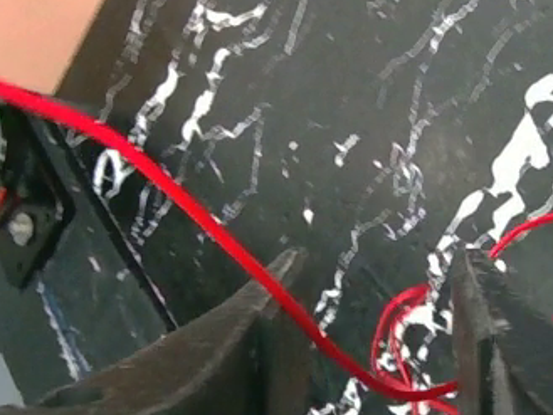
Question: What is the true 3D distance from the point at (42, 39) to the point at (120, 222) (centimetres)? Reply in plain English.
Answer: Roughly 12.8 cm in a straight line.

Question: What is the true 3D distance from the point at (105, 150) to the point at (300, 141) (centimetres)? Reply in plain English.
Answer: Roughly 15.3 cm in a straight line.

Question: What is the true 3D distance from the point at (293, 46) to the point at (68, 78) (centimetres)? Reply in plain English.
Answer: Roughly 19.4 cm in a straight line.

